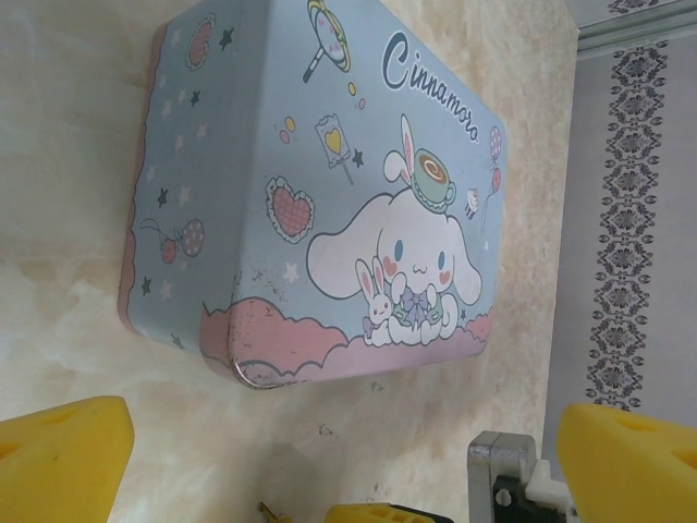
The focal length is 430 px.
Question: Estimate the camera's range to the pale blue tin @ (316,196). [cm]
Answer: 12.8

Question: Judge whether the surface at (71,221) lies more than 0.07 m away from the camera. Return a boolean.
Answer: True

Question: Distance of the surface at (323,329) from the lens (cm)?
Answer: 13.4

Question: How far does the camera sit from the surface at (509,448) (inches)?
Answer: 6.8

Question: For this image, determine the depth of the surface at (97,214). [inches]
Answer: 6.0

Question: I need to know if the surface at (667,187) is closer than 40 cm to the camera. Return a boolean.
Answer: False

